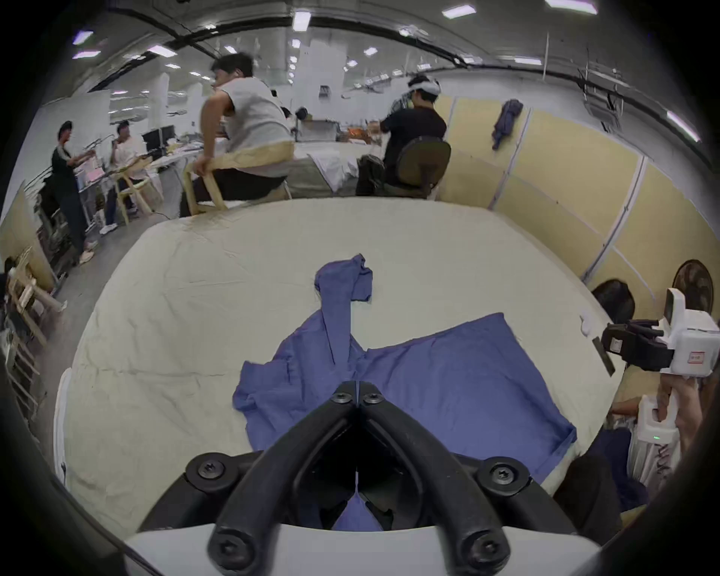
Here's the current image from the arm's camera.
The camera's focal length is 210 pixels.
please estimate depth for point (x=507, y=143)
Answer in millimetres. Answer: 1212
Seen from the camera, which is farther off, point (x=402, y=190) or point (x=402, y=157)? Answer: point (x=402, y=190)
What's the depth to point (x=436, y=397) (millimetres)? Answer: 320
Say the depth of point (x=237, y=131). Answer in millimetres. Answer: 658
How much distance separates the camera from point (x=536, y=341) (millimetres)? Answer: 424
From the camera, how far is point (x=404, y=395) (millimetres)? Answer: 320
